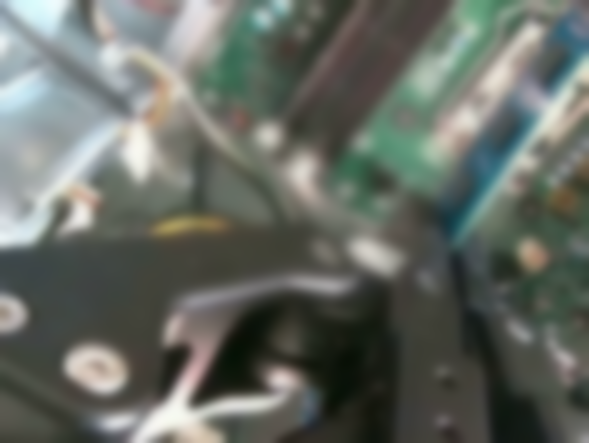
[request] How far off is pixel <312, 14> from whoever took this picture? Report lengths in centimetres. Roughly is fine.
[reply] 28 cm.
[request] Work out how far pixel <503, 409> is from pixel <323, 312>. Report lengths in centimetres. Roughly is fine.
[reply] That's roughly 3 cm.
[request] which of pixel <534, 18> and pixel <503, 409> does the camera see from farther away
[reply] Pixel <534, 18>, I'd say.
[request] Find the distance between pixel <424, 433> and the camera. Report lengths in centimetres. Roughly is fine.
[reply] It's about 8 cm away.
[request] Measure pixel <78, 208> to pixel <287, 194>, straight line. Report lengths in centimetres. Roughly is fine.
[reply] About 10 cm, straight-line.
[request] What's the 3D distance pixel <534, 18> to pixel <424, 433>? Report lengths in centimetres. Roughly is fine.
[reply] That's roughly 24 cm.
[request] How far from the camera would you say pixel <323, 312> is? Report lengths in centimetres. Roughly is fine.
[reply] The camera is 11 cm from pixel <323, 312>.
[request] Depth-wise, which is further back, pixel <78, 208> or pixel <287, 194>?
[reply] Pixel <287, 194> is deeper.
